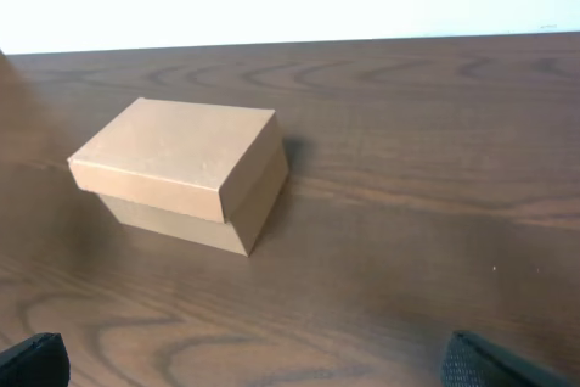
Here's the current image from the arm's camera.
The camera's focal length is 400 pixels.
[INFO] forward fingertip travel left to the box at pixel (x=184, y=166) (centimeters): 30.0
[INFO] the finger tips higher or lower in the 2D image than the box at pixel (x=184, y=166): lower
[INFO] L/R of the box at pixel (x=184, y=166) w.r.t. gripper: left
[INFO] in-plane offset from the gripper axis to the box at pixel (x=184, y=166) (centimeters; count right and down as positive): (-6.8, 4.4)
